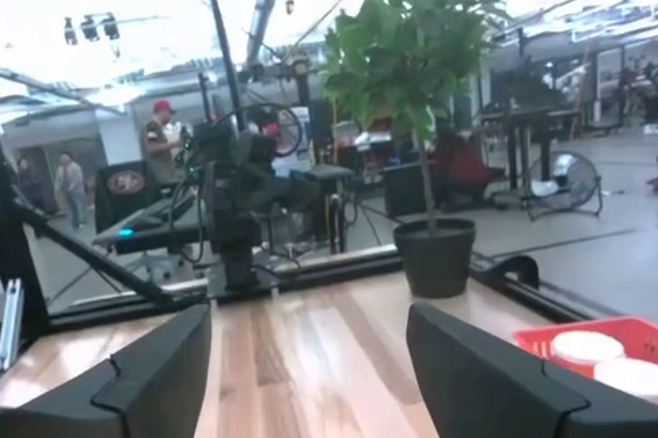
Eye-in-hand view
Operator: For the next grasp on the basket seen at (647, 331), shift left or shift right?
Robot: The basket seen at (647, 331)? right.
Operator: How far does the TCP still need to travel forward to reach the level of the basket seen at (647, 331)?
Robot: Still 23.4 cm.
